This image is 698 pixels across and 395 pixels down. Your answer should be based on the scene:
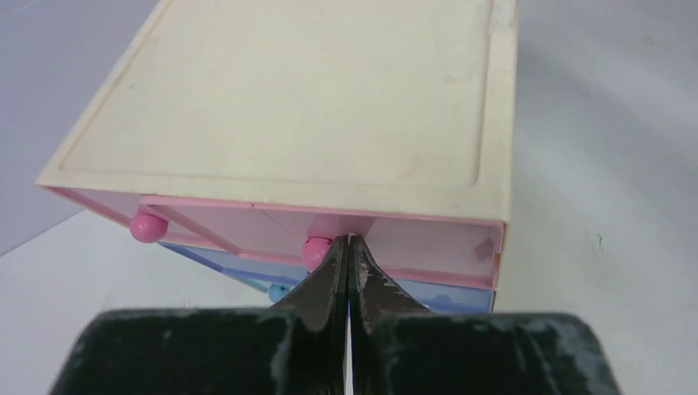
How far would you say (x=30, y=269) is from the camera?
1.686ft

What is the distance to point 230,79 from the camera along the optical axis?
17.3cm

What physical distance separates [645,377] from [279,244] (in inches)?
11.21

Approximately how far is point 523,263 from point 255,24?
0.286 metres

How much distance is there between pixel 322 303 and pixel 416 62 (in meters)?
0.110

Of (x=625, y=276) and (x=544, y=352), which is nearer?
(x=544, y=352)

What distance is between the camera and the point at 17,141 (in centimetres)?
43.1

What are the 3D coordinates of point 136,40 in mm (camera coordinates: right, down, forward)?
(-130, -94, 210)

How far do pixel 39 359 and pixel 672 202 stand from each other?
0.701 m

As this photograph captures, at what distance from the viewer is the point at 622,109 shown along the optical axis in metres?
0.358

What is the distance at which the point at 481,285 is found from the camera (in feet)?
0.525

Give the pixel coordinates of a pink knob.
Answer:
(316, 251)

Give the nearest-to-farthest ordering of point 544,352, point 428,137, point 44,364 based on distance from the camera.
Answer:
point 544,352 < point 428,137 < point 44,364

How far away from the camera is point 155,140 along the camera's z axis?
0.164 metres

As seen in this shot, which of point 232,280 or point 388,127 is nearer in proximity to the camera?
point 388,127

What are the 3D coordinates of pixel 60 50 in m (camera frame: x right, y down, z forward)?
(-0.316, -0.159, 0.378)

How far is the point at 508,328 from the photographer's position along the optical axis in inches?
1.30

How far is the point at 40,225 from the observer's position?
53.5 cm
